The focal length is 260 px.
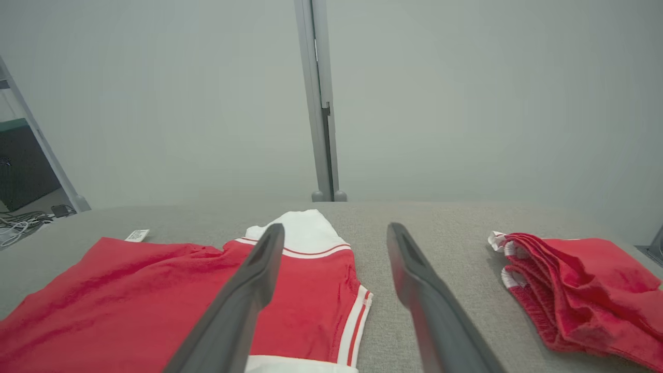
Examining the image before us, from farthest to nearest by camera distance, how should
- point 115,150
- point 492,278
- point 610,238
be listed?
point 115,150
point 610,238
point 492,278

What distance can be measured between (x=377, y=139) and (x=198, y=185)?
62.6 cm

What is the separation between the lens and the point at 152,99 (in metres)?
0.76

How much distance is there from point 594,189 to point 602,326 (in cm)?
76.2

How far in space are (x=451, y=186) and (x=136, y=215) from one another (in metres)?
0.79

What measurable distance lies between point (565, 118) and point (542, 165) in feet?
0.41

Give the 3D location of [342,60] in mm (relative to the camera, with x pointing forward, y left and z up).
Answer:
(640, -31, 368)

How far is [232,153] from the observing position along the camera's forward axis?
2.662 ft

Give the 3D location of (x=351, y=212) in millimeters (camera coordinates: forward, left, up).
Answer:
(438, -38, -10)

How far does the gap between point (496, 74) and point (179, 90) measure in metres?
0.85

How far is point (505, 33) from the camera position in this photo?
555 millimetres

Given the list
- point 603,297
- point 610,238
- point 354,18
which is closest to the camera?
point 603,297

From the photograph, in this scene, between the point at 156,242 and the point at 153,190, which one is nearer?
the point at 156,242

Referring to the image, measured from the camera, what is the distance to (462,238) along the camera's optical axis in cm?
35.0

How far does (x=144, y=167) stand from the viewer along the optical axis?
0.89m

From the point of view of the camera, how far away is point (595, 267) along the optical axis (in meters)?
0.19

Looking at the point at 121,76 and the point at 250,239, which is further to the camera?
the point at 121,76

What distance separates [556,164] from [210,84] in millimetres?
978

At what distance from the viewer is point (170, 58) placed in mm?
701

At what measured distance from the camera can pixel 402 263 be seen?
87 millimetres

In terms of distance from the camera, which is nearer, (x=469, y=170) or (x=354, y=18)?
(x=354, y=18)

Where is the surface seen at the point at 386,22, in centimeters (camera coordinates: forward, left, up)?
(58.6, -13.2, 43.0)

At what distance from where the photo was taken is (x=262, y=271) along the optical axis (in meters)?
0.08
